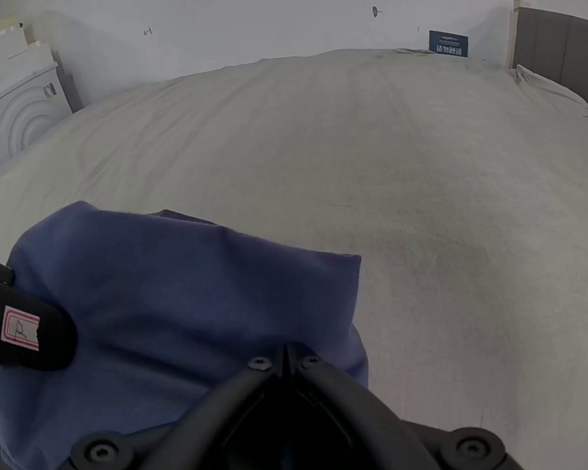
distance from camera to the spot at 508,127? 10.8 inches.
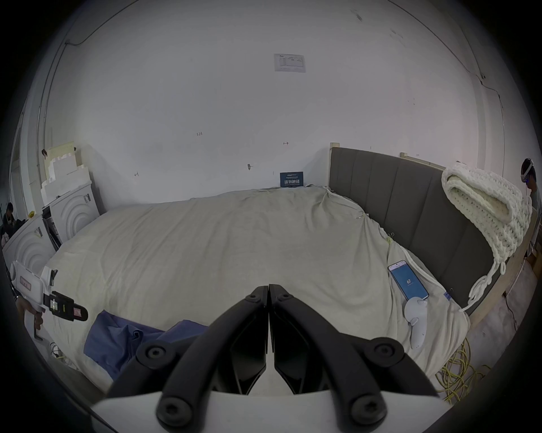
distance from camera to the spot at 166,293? 13.9 inches.
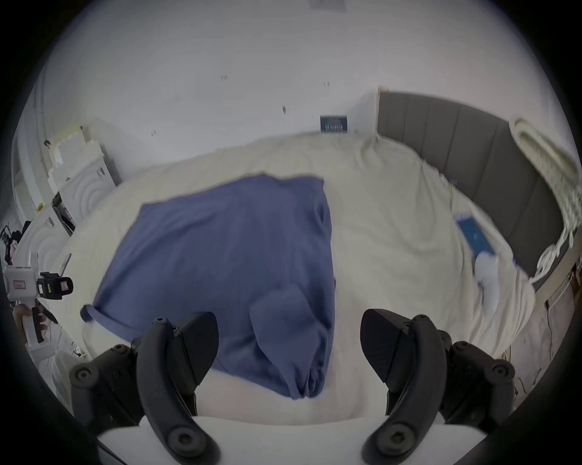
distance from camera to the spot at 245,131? 38.0 inches.
